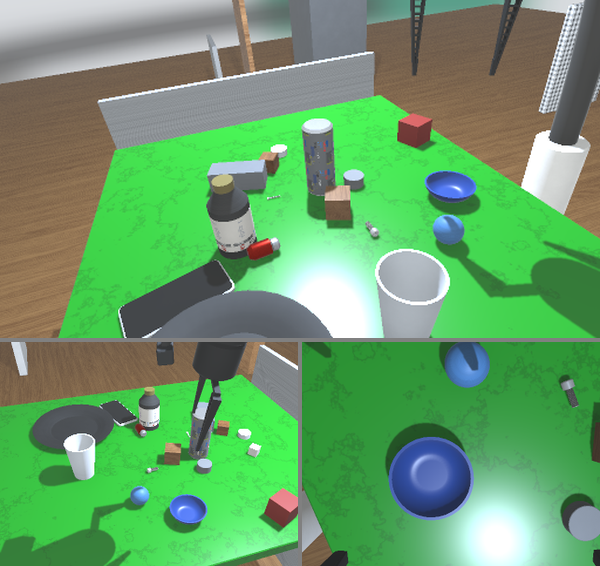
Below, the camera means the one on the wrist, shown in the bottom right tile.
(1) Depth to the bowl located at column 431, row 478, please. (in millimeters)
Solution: 353
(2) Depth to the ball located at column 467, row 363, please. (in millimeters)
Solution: 303
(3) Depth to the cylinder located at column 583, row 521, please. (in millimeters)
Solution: 346
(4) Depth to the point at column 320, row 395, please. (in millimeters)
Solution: 345
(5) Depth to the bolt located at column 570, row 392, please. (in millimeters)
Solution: 342
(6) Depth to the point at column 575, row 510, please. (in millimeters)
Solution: 345
